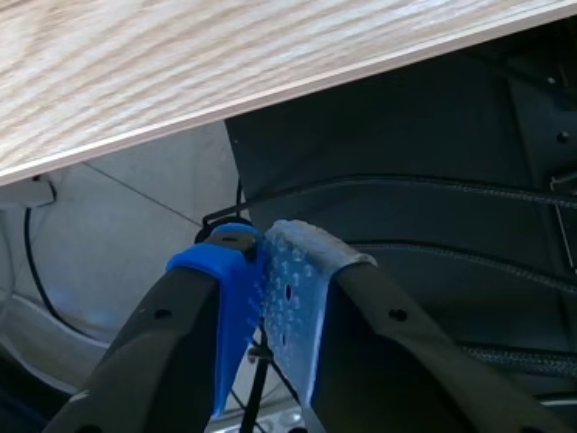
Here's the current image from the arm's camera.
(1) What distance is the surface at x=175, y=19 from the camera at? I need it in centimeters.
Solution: 13.5
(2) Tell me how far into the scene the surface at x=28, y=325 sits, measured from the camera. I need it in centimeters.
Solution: 83.0
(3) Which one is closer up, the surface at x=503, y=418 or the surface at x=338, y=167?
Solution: surface at x=503, y=418
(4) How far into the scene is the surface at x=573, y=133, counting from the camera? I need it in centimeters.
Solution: 33.9
